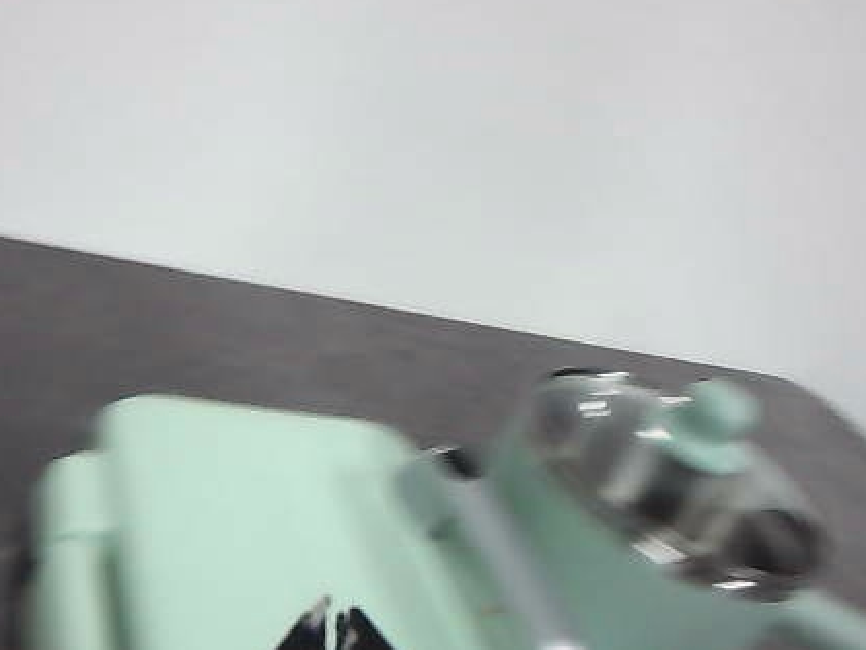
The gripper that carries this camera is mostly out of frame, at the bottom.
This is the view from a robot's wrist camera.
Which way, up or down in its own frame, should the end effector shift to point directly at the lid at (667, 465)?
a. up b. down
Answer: b
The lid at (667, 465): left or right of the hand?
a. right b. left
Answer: a
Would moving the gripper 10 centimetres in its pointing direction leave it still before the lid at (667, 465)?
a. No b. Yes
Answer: b
